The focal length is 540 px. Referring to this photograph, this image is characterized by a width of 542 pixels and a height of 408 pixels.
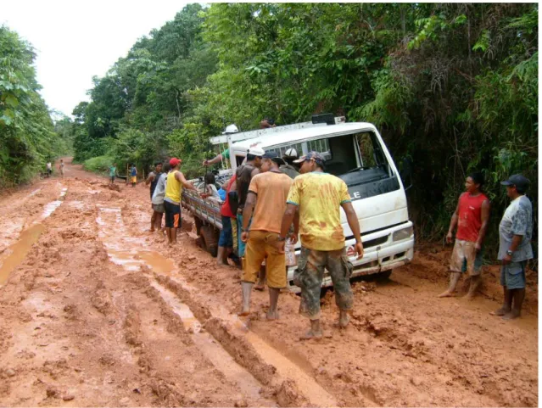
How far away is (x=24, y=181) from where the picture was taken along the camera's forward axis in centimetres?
2891

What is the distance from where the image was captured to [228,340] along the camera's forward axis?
17.1 ft

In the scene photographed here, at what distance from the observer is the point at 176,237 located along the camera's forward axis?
436 inches

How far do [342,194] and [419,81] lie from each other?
431 centimetres

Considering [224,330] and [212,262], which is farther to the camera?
[212,262]

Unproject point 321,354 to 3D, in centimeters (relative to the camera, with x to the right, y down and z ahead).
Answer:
(43, 130, 466)

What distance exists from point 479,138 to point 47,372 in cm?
679

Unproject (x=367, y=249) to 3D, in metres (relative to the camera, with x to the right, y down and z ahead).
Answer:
(1.19, 0.56, 6.64)

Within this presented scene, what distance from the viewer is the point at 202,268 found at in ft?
28.0

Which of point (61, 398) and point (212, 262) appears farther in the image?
point (212, 262)

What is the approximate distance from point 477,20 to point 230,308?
553cm

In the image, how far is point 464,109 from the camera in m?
8.30

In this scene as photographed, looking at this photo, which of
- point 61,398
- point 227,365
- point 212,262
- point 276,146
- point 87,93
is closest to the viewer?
point 61,398

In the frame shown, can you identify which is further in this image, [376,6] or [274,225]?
[376,6]

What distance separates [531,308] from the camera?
628 cm

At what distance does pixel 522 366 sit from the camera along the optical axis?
4375 mm

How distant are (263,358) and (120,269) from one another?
15.7 ft

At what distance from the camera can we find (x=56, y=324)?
5.82 m

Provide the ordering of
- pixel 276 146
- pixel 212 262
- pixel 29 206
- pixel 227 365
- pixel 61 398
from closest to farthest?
pixel 61 398 → pixel 227 365 → pixel 276 146 → pixel 212 262 → pixel 29 206

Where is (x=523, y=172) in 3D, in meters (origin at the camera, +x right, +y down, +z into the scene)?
(3.14, -0.39, 6.71)

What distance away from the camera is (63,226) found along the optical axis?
1385 centimetres

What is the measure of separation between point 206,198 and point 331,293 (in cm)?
356

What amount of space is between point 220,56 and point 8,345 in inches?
402
